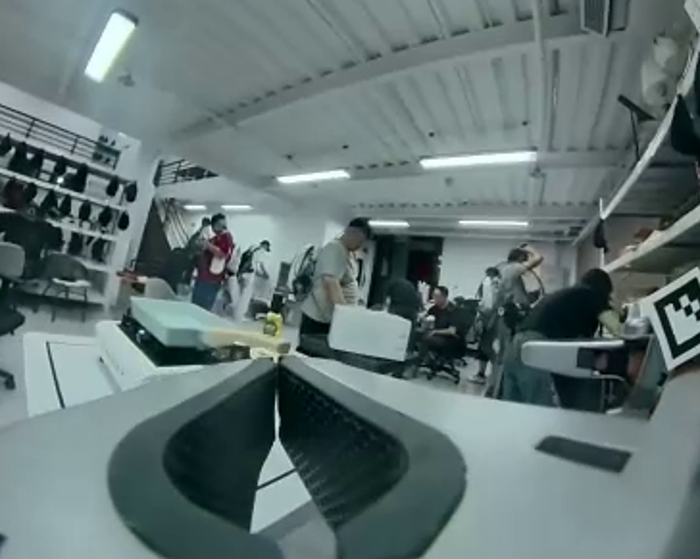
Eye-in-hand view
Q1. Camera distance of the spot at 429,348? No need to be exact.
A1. Seen from the camera, the spot at 429,348 lies at a depth of 4.2 metres.

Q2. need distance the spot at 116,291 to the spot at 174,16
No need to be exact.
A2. Taking depth into account, the spot at 116,291 and the spot at 174,16 are 3.5 metres apart.

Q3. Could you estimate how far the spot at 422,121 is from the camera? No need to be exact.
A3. The distance between the lens and the spot at 422,121 is 2.9 metres.

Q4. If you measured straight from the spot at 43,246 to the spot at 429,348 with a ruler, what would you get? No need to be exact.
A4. The real-world distance between the spot at 43,246 and the spot at 429,348 is approximately 4.9 metres.

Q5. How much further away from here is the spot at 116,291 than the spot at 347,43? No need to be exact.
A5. The difference in camera distance, the spot at 116,291 minus the spot at 347,43, is 1.3 metres.

